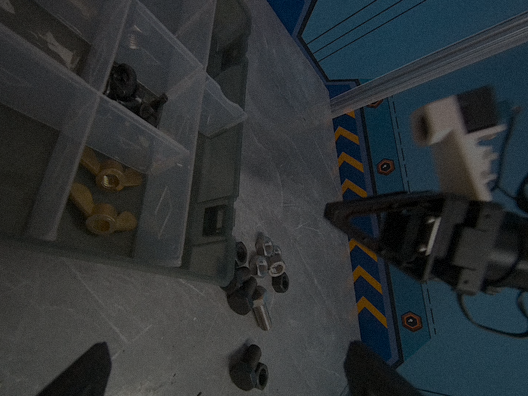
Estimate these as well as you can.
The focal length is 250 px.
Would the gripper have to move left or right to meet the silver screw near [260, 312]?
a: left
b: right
b
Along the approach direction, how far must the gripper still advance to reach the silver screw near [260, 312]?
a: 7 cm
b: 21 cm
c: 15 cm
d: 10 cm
c
